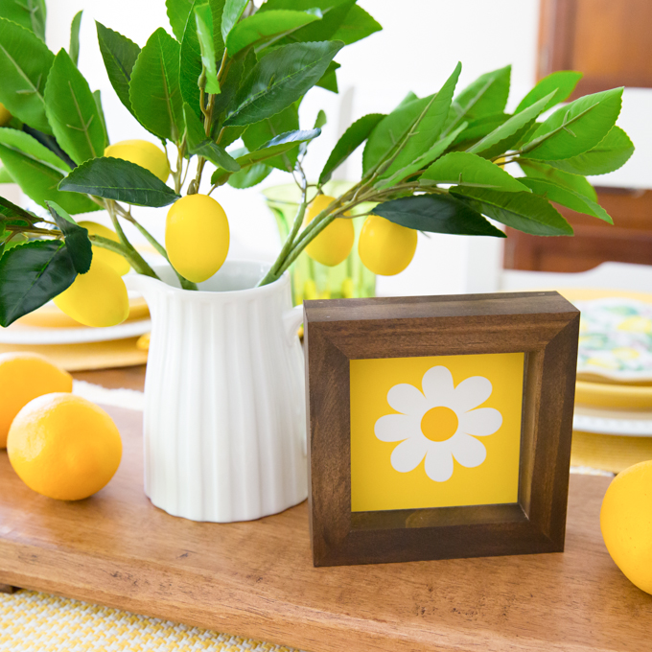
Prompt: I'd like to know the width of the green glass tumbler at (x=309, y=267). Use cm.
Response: 8.6cm

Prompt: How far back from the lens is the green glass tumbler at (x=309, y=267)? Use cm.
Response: 90.1cm

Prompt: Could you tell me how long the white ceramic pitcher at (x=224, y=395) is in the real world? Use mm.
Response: 153mm

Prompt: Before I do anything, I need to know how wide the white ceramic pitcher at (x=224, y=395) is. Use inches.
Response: 3.8in

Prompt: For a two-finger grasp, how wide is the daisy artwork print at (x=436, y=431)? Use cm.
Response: 10.3cm

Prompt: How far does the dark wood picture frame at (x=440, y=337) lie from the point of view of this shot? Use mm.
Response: 595mm

